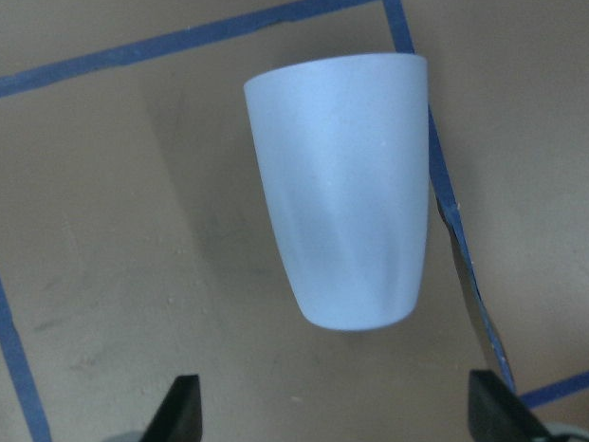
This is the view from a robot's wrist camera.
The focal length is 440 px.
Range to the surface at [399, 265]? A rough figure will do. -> 18 centimeters.
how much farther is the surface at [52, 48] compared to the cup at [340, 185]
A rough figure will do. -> 5 centimeters.
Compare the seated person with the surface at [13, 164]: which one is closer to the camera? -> This photo doesn't show any seated person.
